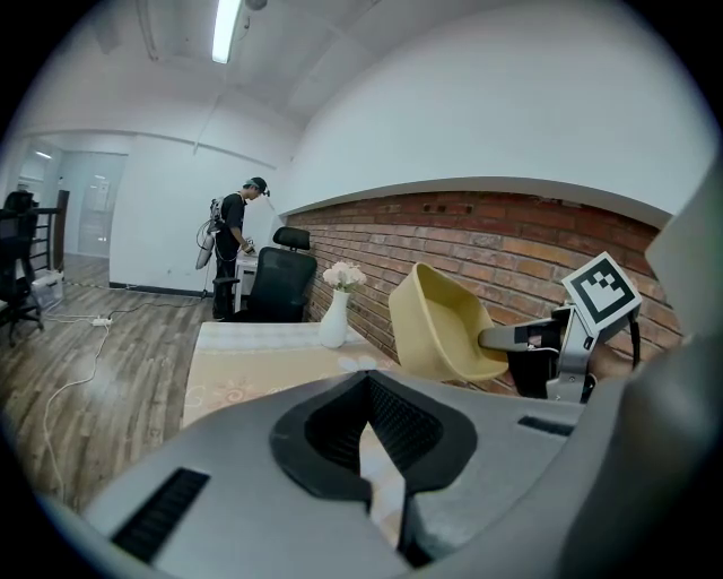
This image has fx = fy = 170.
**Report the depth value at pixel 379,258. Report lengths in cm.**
Roughly 91.5 centimeters.

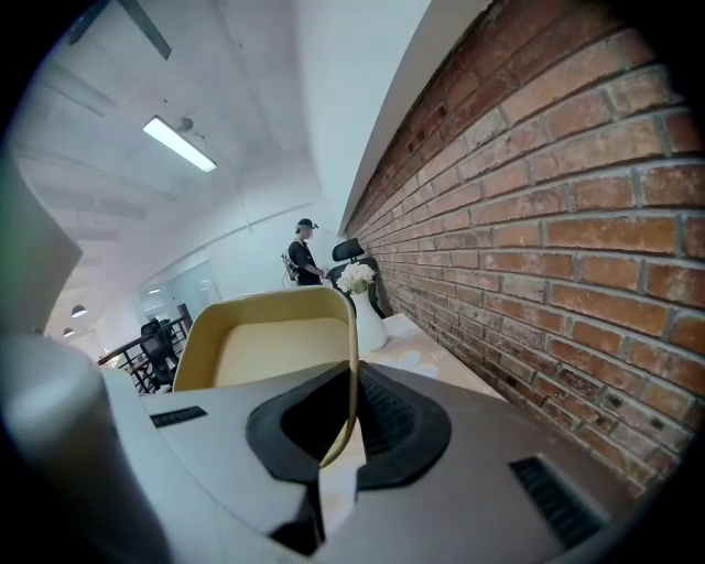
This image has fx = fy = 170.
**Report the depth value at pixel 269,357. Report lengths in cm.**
Roughly 14.3 centimeters.

